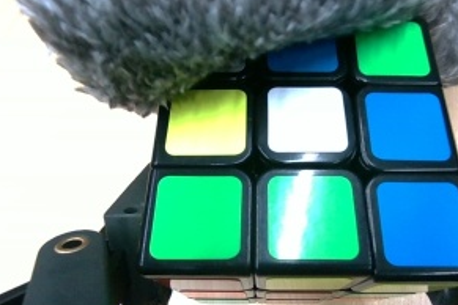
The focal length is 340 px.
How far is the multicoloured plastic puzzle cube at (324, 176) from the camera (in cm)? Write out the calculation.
True size ≈ 6.7 cm
Edge pixels: (147, 213), (455, 149)
Apparent size = √((455 - 147)² + (213 - 149)²) = 315 px
Distance = focal length · true size / apparent size = 340 · 6.7 / 315 = 7.2 cm
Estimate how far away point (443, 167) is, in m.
0.07
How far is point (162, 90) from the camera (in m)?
0.08
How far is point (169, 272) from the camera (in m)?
0.07
